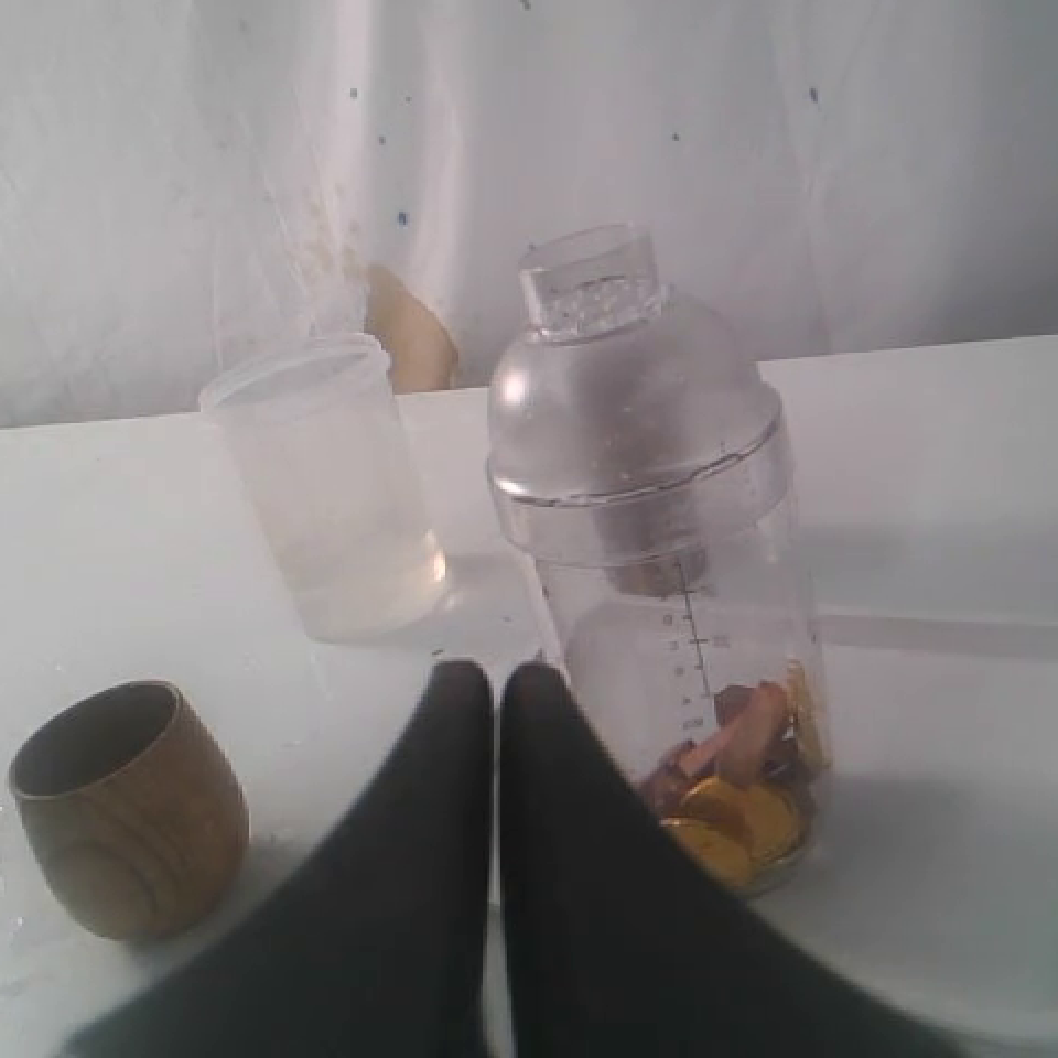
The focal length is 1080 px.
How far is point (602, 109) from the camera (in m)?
0.791
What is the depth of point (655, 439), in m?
0.286
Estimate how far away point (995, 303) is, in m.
0.724
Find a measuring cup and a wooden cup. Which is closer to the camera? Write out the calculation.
Measuring cup: pixel (660, 574), depth ≈ 29.9 cm
Wooden cup: pixel (133, 805), depth ≈ 38.3 cm
Compare the depths: 29.9 < 38.3
Closer to the camera: measuring cup
